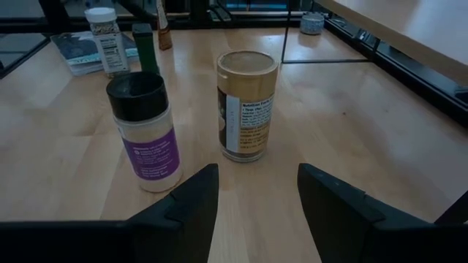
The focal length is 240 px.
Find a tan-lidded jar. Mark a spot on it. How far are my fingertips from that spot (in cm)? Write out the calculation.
Where the fingertips would meet: pixel (259, 171), depth ≈ 10.9 cm
Tan-lidded jar: pixel (247, 68), depth ≈ 22.5 cm
Ahead = object depth - fingertip depth = 22.5 - 10.9 = 11.6 cm
Right of the fingertips ≈ 0.0 cm
Down from the fingertips ≈ -7.8 cm
Distance = √(ahead² + right² + down²) = √(11.6² + 0.0² + (-7.8)²) = 14.0 cm
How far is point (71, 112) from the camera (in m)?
0.34
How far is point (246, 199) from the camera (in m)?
0.24
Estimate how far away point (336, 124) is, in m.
0.34
